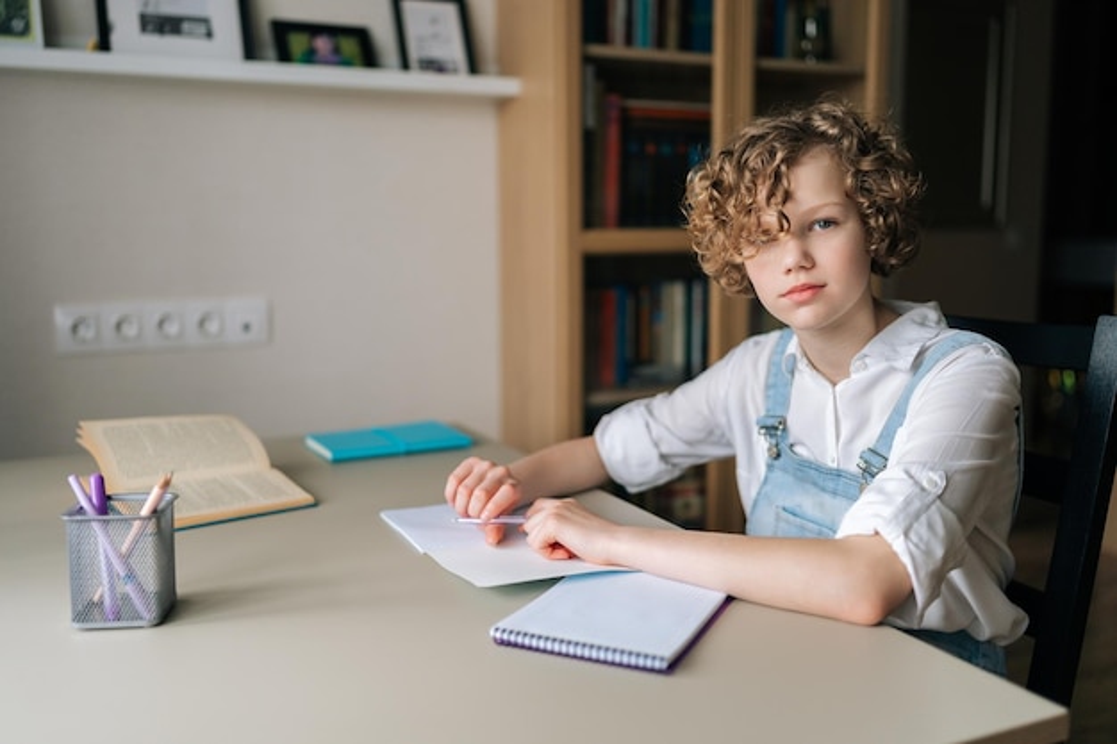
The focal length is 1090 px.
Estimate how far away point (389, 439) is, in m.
1.755
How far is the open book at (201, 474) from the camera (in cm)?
151.4
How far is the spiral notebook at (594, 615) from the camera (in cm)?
95.7
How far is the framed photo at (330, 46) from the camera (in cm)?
213.7
